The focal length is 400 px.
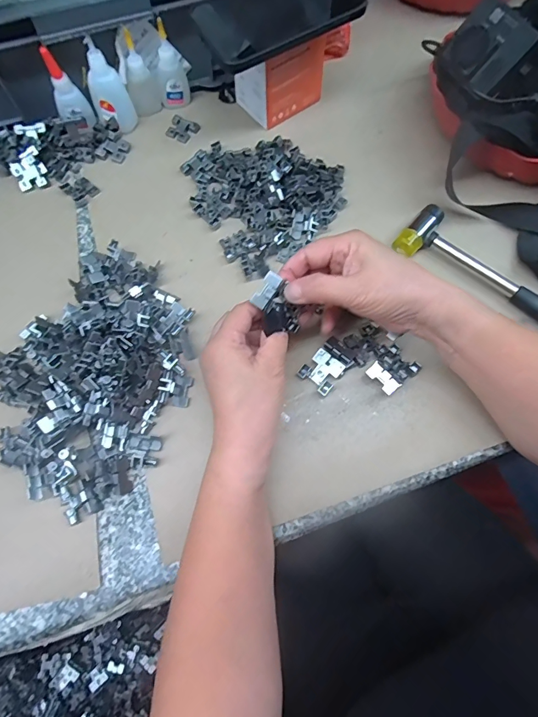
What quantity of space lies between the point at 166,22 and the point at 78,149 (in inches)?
6.50

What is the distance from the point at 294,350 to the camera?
36.4cm

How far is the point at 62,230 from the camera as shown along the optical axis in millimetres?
424

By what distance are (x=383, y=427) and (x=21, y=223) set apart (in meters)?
0.421

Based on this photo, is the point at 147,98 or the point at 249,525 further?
the point at 147,98

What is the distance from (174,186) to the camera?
44.6 centimetres

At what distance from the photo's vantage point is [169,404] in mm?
348

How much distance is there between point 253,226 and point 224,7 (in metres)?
0.233

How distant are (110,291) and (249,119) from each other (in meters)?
0.277

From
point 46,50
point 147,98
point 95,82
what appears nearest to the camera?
point 46,50

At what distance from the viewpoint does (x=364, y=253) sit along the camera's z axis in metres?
0.296

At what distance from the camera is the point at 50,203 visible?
0.432 meters

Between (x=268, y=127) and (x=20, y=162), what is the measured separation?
27.9 centimetres

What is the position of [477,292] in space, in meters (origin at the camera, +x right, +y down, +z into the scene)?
(0.207, -0.066, 0.399)

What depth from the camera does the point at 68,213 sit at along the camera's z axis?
43.0 cm

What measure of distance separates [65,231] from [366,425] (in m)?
0.363

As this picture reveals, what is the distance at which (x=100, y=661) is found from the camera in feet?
2.289

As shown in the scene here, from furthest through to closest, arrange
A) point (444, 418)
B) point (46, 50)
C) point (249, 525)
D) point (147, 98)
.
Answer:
1. point (147, 98)
2. point (46, 50)
3. point (444, 418)
4. point (249, 525)

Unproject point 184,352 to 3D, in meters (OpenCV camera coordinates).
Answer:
(-0.076, -0.006, 0.364)

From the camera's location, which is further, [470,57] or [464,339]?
[470,57]

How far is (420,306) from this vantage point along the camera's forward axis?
28.9 centimetres

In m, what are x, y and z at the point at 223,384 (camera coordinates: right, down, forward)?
(-0.032, 0.018, 0.279)

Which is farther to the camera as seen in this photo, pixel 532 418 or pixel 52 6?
pixel 52 6
